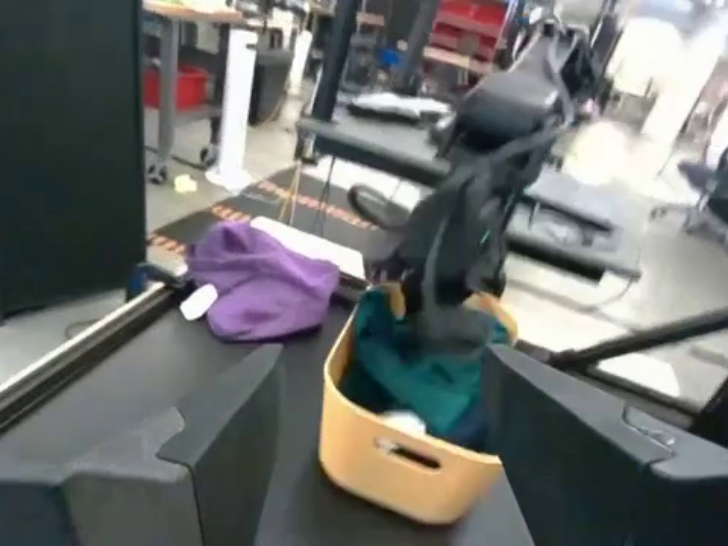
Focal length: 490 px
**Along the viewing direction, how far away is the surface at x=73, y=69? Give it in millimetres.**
1482

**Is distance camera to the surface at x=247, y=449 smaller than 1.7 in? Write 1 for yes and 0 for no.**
0

